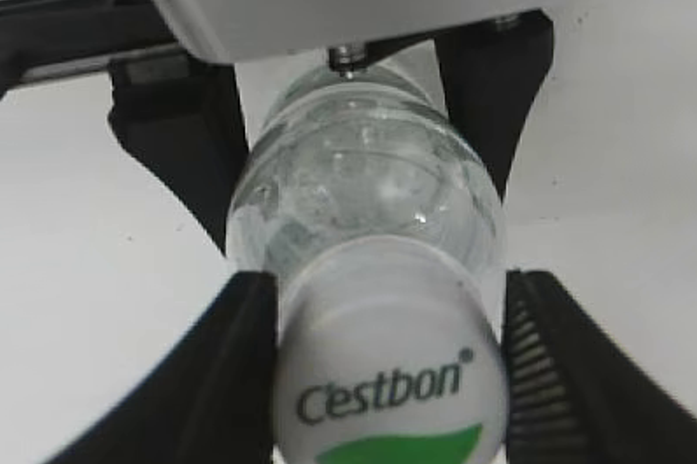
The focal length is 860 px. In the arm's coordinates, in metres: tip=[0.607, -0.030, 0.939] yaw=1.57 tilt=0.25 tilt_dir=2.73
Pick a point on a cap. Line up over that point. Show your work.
Cap: at (384, 401)
Going straight down, the gripper lands at: (394, 337)
Gap right in the image ≈ -0.004 m
Gap up in the image ≈ 0.000 m
Image right, in the arm's axes = (cos(yaw), sin(yaw)) = (cos(1.57), sin(1.57)) = (0.001, 1.000)
Image up, in the arm's axes = (-sin(yaw), cos(yaw)) = (-1.000, 0.001)
Move = gap right · image right + gap up · image up = -0.004 · (0.001, 1.000) + 0.000 · (-1.000, 0.001) = (0.000, -0.004) m
Target = tip + move = (0.607, -0.030) + (0.000, -0.004) = (0.607, -0.034) m
Distance to move = √(0.000² + (-0.004)²) = 0.004 m
Lined up to begin with (within 0.02 m)? 0.004 < 0.02, so yes
